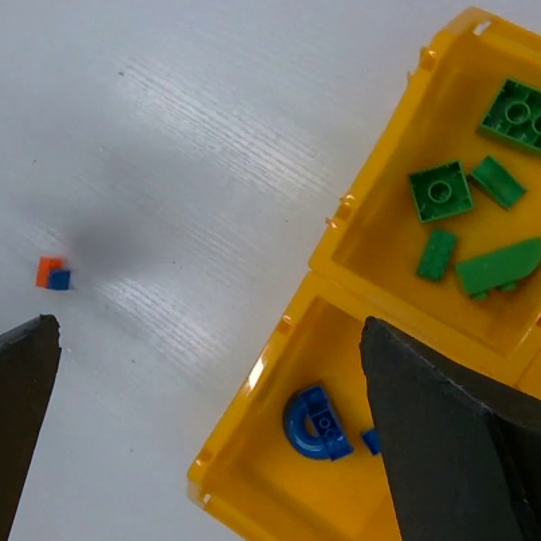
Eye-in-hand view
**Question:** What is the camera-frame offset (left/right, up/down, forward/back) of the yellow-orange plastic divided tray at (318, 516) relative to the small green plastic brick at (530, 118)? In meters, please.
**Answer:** left by 0.117 meters, down by 0.257 meters, forward by 0.046 meters

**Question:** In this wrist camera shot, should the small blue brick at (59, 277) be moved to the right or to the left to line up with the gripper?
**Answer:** right

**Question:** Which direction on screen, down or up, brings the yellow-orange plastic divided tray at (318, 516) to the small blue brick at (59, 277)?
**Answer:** up

